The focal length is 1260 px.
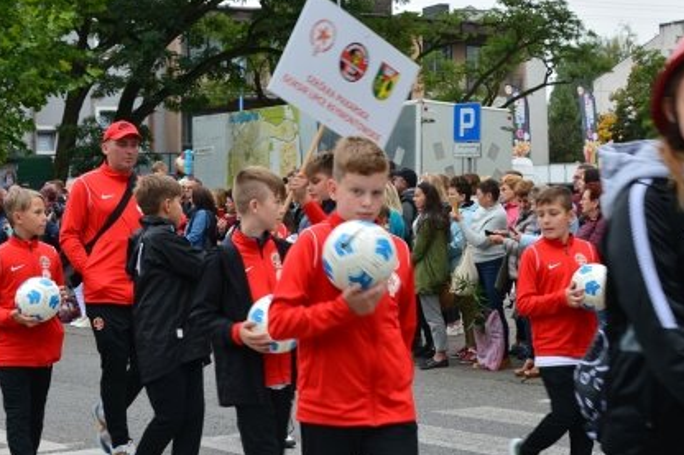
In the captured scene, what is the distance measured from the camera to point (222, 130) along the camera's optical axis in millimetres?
27634

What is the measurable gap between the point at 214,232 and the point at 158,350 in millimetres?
5435

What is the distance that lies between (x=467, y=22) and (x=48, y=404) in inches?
1563

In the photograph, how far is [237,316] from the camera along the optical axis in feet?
17.8

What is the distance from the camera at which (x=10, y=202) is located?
703 cm

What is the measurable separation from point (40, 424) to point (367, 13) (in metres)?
29.6

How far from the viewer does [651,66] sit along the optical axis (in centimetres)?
6330

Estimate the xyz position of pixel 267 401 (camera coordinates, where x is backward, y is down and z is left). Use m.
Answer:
(-5.37, 0.73, 0.32)

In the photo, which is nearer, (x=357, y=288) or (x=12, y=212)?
(x=357, y=288)

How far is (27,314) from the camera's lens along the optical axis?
21.8ft

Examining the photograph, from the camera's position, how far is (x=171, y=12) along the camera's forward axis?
1385 inches

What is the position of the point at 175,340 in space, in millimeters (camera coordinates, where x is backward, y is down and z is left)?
(-6229, 554, 818)

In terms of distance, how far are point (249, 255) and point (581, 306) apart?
5.84 ft

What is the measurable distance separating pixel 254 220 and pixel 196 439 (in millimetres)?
1418

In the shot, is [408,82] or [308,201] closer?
[308,201]

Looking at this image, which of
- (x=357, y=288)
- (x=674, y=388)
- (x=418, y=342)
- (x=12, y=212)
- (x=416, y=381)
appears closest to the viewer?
(x=674, y=388)

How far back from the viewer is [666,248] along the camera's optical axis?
9.03 feet

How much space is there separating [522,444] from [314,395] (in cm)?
264

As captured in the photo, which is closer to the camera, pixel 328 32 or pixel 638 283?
pixel 638 283

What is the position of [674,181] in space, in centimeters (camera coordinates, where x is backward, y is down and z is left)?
(-280, -10, -74)

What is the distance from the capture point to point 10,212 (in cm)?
706

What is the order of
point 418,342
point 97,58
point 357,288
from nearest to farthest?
point 357,288 → point 418,342 → point 97,58

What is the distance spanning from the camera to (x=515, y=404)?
1038 centimetres
